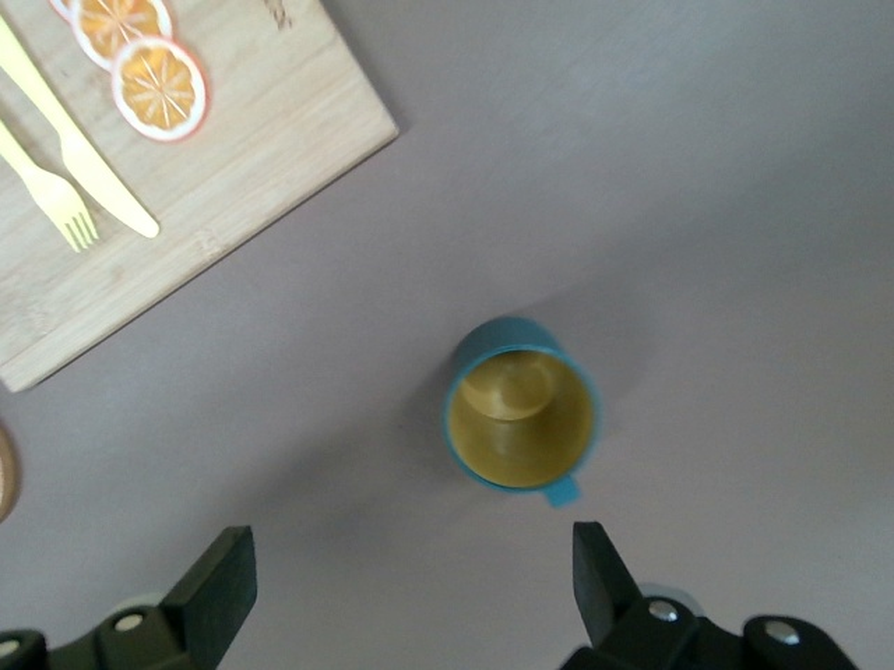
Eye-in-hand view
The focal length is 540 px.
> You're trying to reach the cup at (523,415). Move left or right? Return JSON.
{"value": "right"}
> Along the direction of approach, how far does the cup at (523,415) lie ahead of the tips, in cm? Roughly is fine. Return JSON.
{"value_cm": 19}
